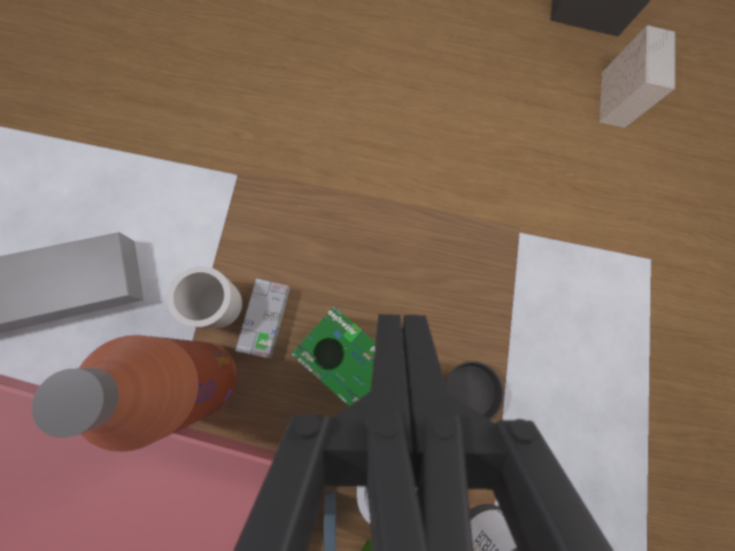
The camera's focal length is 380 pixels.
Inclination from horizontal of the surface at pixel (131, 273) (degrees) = 90
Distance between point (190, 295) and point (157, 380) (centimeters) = 14
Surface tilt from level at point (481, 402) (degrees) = 0
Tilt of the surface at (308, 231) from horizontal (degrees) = 0
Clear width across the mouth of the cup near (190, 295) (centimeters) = 4
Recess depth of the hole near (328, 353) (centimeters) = 4
